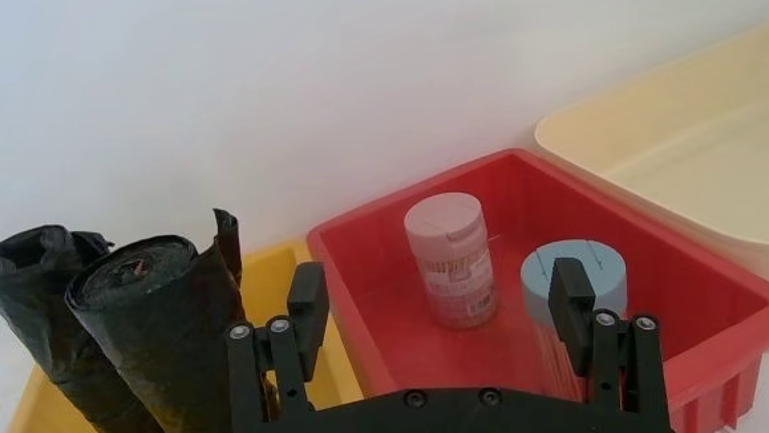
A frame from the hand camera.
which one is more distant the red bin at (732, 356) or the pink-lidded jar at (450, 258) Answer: The pink-lidded jar
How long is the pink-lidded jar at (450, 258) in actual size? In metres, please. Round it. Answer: 0.10 meters
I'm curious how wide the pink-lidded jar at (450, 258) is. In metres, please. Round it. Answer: 0.05 meters
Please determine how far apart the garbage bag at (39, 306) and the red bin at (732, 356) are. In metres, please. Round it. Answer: 0.30 meters
